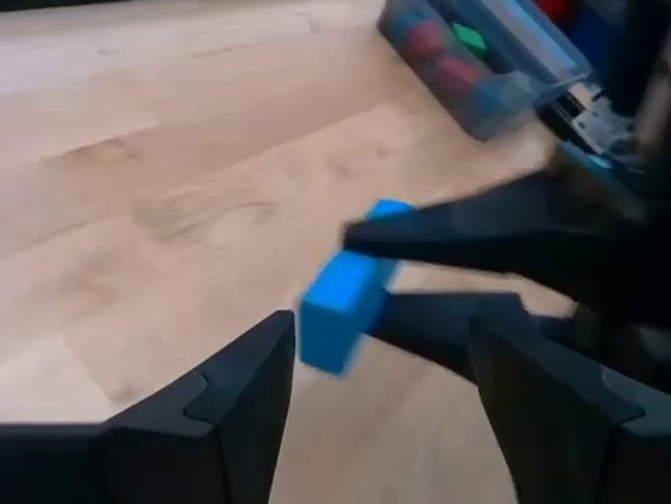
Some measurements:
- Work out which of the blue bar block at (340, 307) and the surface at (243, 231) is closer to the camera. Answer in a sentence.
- The blue bar block at (340, 307) is closest.
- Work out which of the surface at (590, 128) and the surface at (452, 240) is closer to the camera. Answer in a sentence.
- The surface at (452, 240) is closest.
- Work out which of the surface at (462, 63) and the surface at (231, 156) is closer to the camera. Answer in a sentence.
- The surface at (231, 156) is closest.
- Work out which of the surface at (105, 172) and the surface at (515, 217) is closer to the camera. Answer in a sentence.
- The surface at (515, 217) is closest.
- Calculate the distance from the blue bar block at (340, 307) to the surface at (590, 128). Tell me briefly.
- Roughly 54.8 centimeters.
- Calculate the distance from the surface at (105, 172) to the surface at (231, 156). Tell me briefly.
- Estimated: 8.1 centimeters.
